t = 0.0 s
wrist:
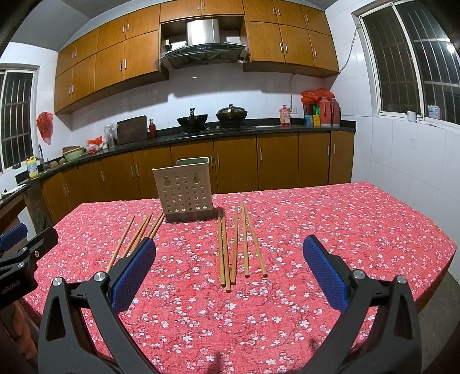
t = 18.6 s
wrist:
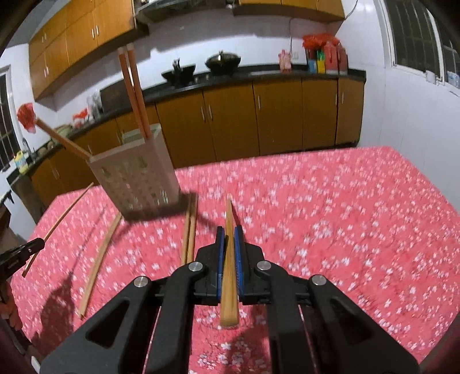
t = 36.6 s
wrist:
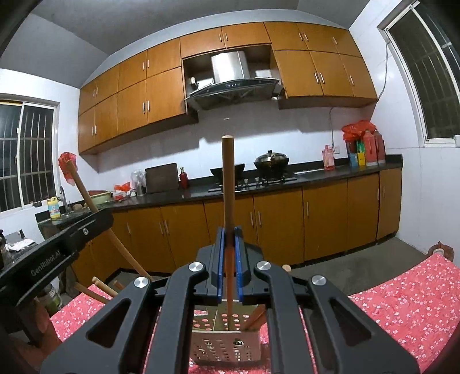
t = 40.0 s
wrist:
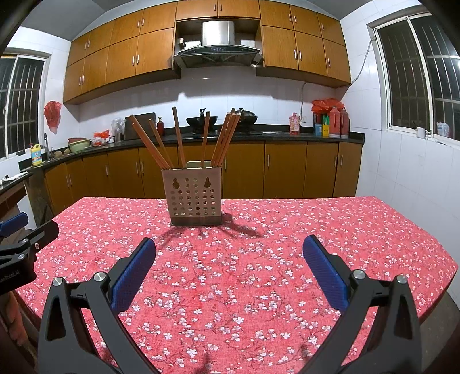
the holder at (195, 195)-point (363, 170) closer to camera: the holder at (195, 195)
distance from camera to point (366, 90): 128.4 centimeters
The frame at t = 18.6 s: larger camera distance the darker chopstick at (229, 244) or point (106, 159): point (106, 159)
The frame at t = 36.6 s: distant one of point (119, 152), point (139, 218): point (119, 152)
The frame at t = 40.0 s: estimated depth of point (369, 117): 135.2 centimeters
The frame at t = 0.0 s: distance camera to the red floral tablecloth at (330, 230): 34.1 centimeters
